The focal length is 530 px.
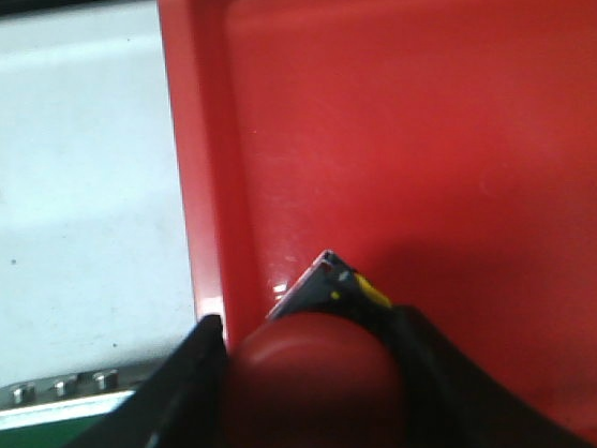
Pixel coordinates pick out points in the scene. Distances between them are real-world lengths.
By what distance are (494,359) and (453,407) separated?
171 millimetres

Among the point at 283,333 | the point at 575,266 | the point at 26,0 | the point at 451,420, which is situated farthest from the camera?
the point at 26,0

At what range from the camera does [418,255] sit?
0.237 m

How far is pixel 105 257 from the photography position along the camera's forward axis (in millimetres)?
241

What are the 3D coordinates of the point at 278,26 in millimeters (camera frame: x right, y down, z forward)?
(-10, -94, 249)

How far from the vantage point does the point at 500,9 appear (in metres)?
0.247

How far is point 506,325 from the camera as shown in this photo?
0.232 metres

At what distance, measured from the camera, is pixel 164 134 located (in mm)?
247

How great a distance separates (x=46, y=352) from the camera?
237mm

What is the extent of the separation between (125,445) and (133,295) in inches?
6.96

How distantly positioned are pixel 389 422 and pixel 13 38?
0.833ft

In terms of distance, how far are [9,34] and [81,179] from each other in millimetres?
81

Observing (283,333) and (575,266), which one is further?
(575,266)

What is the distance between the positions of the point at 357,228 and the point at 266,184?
46mm

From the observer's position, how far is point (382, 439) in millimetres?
94

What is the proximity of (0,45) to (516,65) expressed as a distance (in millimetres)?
244

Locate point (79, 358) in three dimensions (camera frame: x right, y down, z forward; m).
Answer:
(-0.096, 0.059, 0.236)

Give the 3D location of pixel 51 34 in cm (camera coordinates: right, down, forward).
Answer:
(-11.8, -9.1, 25.4)

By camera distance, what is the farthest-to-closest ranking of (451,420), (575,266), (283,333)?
1. (575,266)
2. (283,333)
3. (451,420)

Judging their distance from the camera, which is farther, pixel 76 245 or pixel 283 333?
pixel 76 245

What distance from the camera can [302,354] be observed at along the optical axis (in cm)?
9.4

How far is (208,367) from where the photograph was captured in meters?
0.094
